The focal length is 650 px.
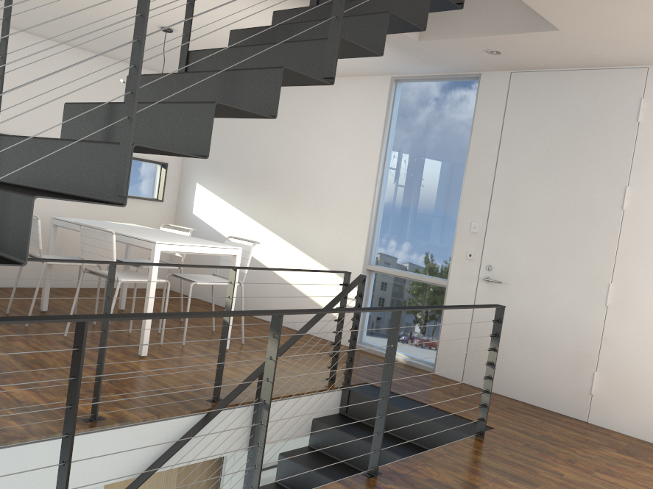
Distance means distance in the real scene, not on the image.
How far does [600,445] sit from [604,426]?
1.40 feet

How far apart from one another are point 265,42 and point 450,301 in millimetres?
2527

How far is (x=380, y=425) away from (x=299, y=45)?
154 centimetres

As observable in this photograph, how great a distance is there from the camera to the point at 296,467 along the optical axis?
3.60 meters

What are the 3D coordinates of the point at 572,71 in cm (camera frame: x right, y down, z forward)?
(158, -111, 421)

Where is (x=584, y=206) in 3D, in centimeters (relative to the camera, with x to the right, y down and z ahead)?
(163, -24, 410)

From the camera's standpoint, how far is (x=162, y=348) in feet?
14.3

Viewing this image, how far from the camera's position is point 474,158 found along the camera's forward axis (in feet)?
15.2

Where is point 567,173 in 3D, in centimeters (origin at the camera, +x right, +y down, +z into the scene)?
(155, -46, 418)

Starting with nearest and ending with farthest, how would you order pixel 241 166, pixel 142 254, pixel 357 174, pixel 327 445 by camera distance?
pixel 327 445, pixel 357 174, pixel 241 166, pixel 142 254

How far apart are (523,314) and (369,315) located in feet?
4.51

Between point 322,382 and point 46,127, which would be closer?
point 322,382

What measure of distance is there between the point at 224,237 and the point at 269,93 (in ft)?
14.4

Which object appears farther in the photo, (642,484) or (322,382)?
(322,382)

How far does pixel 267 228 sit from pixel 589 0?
3590 millimetres

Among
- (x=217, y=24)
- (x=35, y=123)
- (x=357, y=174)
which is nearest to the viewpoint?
(x=217, y=24)

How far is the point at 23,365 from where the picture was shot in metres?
3.53

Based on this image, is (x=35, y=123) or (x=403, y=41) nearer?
(x=403, y=41)

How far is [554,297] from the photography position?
4.19m

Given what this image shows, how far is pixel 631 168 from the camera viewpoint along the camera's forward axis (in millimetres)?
3945

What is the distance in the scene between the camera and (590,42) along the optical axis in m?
3.63

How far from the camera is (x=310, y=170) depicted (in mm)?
5689

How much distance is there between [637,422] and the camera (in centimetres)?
383
